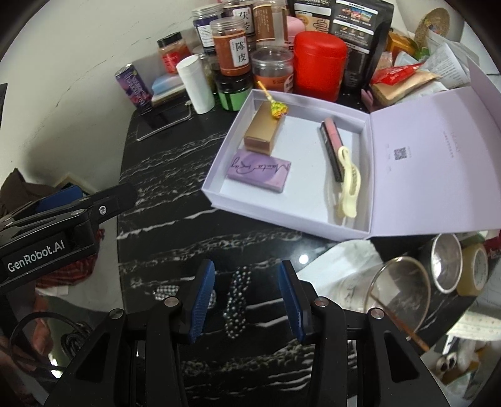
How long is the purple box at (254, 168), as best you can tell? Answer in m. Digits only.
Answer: 0.088
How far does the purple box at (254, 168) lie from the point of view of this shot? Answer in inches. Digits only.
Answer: 11.2
